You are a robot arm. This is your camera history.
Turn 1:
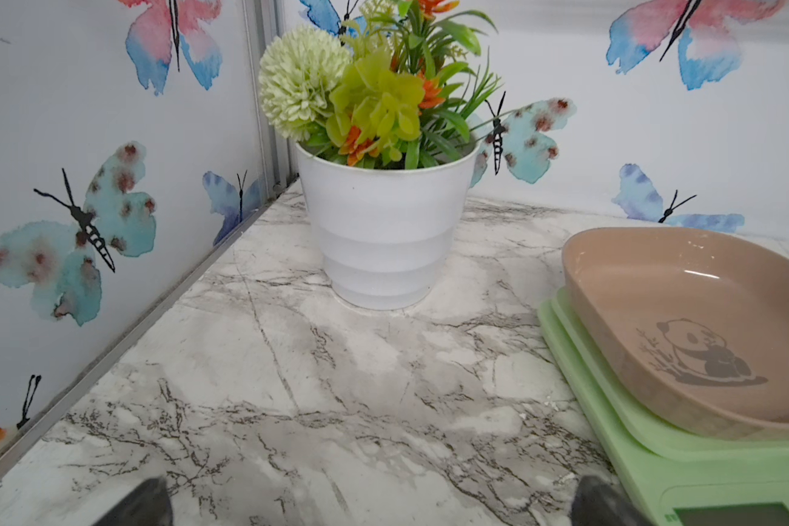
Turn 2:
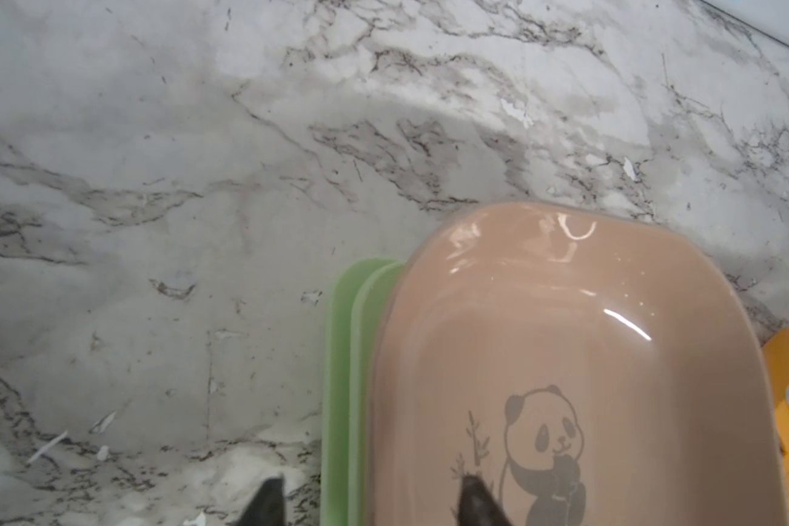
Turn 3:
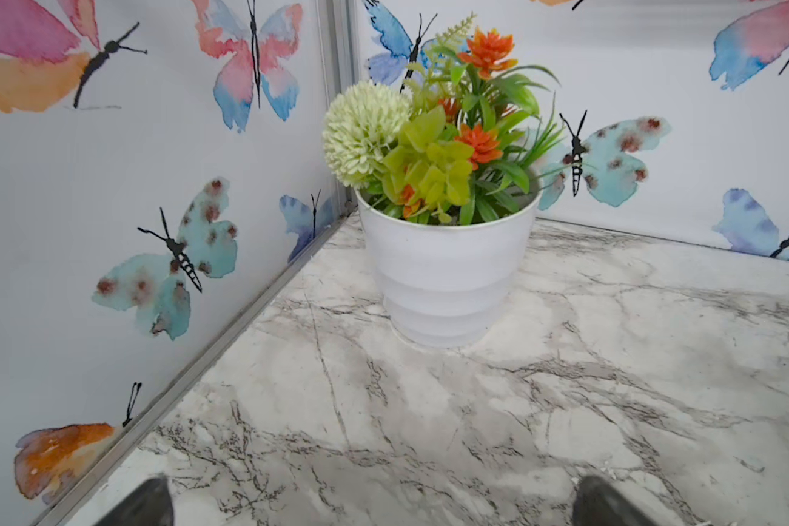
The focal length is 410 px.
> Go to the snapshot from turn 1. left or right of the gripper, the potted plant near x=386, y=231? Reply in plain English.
It's right for the potted plant near x=386, y=231.
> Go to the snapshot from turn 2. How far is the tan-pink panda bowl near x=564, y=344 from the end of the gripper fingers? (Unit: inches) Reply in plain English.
My estimate: 4.5 inches.
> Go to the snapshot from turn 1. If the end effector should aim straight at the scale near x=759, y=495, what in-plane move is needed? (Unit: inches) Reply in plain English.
Adjust 7.1 inches right and 3.3 inches down.
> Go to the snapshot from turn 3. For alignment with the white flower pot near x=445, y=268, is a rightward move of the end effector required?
Yes.
